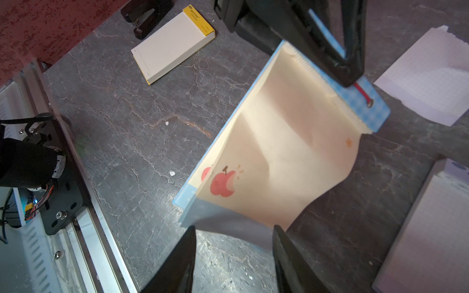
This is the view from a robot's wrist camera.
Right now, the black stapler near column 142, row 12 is 41.1 cm from the gripper tips.
